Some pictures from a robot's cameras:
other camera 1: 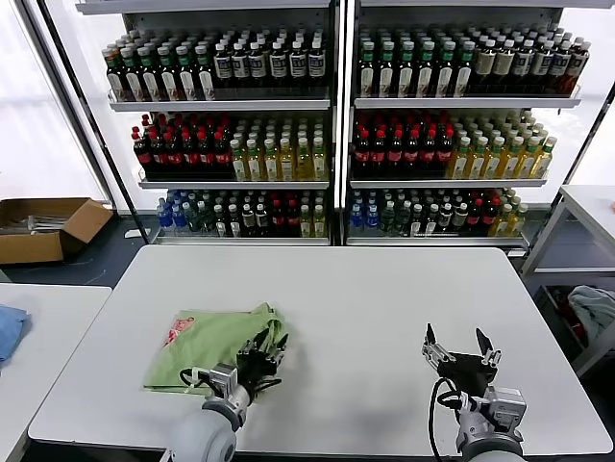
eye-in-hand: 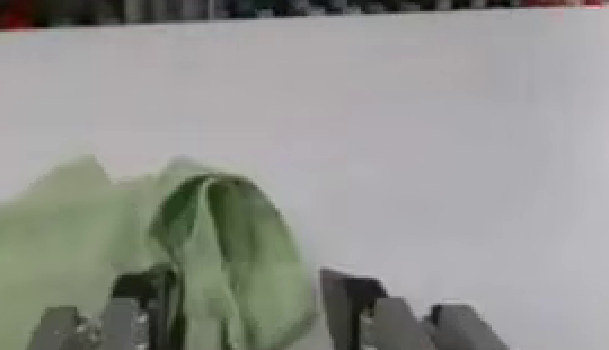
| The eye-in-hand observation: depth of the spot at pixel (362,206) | 13.5 in. |
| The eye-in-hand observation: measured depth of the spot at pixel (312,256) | 12.1 in. |
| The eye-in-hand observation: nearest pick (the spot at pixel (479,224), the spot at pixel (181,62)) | The spot at pixel (479,224). |
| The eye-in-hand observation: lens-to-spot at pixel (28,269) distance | 10.5 in. |
